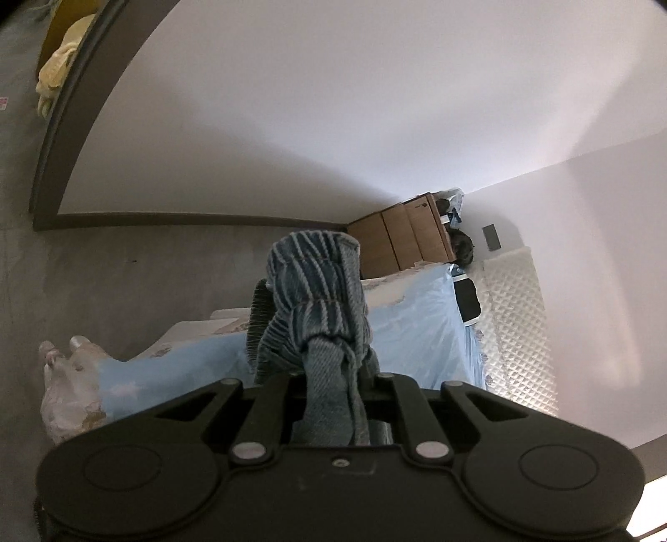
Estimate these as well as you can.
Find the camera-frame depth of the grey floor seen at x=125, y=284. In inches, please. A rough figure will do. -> 29 inches
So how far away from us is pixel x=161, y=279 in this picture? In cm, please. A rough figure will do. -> 86 centimeters
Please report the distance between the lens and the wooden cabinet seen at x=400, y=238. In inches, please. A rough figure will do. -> 68 inches
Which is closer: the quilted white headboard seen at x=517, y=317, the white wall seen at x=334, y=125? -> the white wall
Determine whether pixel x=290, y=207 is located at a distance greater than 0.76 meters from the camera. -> yes
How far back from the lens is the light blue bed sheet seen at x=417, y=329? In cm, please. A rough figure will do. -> 88 centimeters
